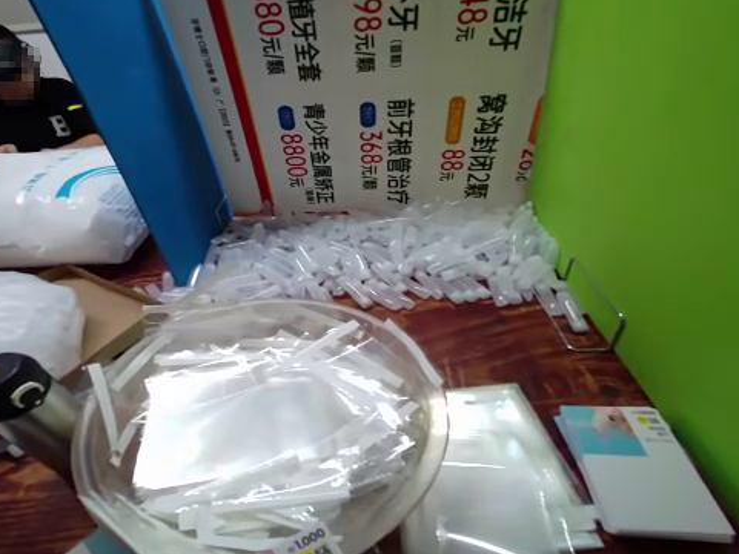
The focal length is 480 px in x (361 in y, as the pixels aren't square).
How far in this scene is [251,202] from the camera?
863 millimetres

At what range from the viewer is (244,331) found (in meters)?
0.612

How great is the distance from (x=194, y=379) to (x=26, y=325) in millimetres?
219

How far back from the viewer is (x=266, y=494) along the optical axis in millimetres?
395

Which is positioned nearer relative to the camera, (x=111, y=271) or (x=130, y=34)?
(x=130, y=34)

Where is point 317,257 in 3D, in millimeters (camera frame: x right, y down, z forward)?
(-86, -42, 746)

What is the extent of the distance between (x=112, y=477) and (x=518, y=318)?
1.710 ft

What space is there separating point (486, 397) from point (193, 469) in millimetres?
324

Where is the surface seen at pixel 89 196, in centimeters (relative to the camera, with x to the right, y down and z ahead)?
(-44.3, -16.9, 69.7)

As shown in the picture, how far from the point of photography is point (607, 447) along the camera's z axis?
493mm

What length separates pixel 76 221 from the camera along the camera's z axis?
68.4 centimetres

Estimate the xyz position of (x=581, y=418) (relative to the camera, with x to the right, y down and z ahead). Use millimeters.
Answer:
(198, 179, 521)

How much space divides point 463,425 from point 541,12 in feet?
2.103

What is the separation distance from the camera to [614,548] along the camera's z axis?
460 millimetres

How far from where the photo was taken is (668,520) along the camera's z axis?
1.471 ft

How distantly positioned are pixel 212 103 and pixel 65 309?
0.447 metres

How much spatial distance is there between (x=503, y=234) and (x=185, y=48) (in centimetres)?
58.3

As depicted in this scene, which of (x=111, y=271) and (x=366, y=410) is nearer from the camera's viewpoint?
(x=366, y=410)

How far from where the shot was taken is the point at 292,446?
0.432 m

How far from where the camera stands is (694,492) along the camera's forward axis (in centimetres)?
46.9
